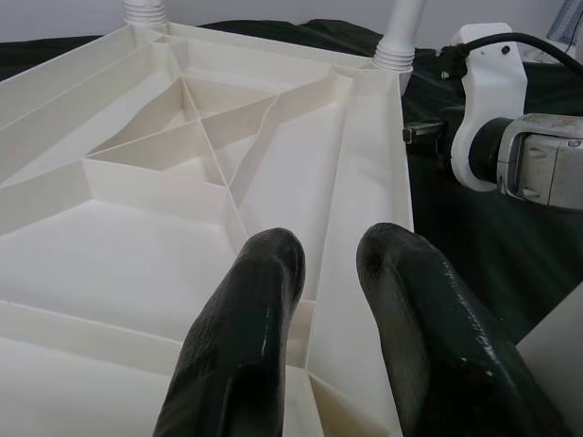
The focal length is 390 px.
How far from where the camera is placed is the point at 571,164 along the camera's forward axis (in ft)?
0.736

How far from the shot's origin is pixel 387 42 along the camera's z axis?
39.4 centimetres

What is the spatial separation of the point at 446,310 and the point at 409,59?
0.398 metres

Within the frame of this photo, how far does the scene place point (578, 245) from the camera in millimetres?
319

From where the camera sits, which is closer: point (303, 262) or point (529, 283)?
point (303, 262)

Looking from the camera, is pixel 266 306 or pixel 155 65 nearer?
pixel 266 306

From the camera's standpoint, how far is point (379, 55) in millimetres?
398

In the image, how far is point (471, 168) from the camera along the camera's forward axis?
277mm

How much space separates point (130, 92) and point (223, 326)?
1.067 ft

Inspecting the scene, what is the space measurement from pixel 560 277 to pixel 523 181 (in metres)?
0.099

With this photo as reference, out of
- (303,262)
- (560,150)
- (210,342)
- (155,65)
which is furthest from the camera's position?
(155,65)

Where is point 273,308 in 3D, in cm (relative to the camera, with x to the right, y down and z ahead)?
(-0.3, 1.5, 6.5)

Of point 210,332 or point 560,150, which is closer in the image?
point 210,332

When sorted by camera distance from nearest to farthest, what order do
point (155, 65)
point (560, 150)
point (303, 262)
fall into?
point (303, 262)
point (560, 150)
point (155, 65)

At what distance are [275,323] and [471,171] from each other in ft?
0.848

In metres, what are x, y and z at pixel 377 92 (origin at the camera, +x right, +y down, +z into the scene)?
(0.083, -0.121, 0.368)

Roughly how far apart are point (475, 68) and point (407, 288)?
9.88 inches

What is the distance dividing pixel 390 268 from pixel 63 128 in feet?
0.846

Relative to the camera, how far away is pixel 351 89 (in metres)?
0.371

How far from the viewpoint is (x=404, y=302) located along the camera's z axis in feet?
0.224

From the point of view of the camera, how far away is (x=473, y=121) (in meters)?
0.269

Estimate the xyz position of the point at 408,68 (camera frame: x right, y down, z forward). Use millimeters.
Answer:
(124, -160, 405)

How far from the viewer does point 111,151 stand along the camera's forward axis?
0.224 metres
